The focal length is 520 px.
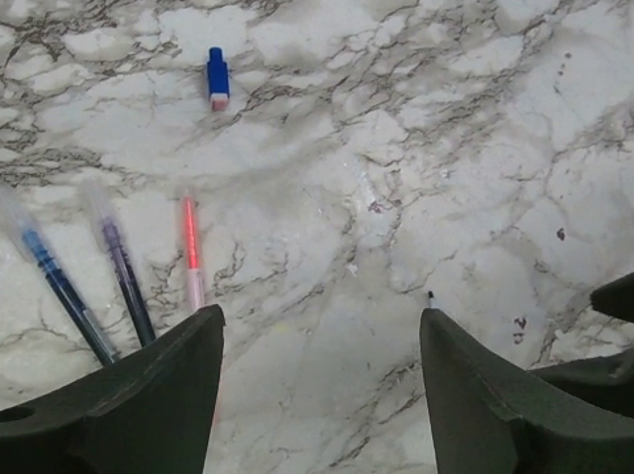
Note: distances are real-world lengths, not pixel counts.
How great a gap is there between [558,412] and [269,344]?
0.855ft

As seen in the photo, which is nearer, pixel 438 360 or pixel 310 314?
pixel 438 360

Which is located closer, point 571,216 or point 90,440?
point 90,440

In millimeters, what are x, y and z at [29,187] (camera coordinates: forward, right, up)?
(308, -166, 28)

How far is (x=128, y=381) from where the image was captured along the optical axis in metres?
0.091

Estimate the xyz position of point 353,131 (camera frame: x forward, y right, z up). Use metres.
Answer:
(0.364, 0.026, 0.074)

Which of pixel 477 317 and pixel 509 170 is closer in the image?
pixel 477 317

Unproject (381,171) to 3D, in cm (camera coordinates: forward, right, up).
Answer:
(36.3, 4.6, 4.6)

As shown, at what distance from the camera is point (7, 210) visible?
0.987 ft

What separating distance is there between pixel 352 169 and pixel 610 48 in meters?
0.272

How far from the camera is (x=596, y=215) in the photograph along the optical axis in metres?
0.399

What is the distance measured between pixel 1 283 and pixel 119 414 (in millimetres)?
260

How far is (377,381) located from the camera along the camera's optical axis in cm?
33.2

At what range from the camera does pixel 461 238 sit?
0.367 metres

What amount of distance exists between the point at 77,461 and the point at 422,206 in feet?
1.050

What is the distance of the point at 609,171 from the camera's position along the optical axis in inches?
16.18

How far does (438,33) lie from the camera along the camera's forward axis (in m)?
0.397

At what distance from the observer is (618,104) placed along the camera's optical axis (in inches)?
16.84

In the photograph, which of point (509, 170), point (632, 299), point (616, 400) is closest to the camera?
point (616, 400)

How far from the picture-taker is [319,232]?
0.343m

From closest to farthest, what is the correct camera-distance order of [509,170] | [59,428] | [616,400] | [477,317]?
[59,428] < [616,400] < [477,317] < [509,170]

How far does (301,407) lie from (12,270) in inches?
7.25

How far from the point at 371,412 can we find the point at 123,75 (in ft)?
0.872
